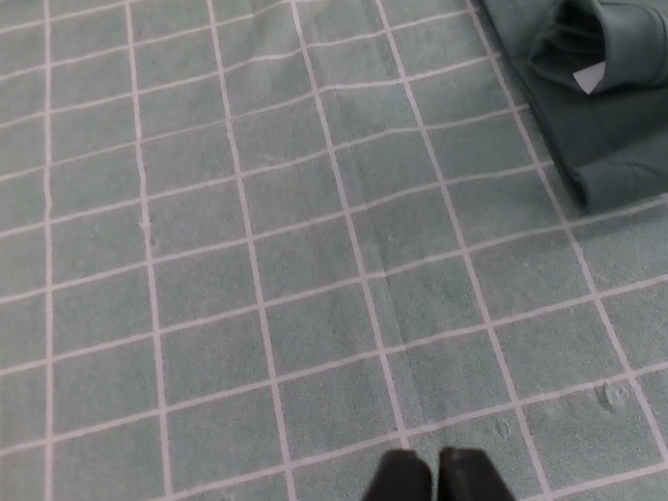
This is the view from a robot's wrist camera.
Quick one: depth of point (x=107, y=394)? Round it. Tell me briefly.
Relative to the camera, point (x=107, y=394) sits at a depth of 15 inches.
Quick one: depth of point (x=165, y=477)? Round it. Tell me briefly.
Relative to the camera, point (x=165, y=477) sits at a depth of 14 inches.
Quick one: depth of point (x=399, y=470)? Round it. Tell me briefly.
Relative to the camera, point (x=399, y=470) sits at a depth of 4 inches.
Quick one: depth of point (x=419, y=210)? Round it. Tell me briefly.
Relative to the camera, point (x=419, y=210) sits at a depth of 16 inches.
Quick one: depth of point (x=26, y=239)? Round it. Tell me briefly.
Relative to the camera, point (x=26, y=239) sits at a depth of 17 inches.
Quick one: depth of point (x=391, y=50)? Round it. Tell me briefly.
Relative to the camera, point (x=391, y=50) sits at a depth of 19 inches.
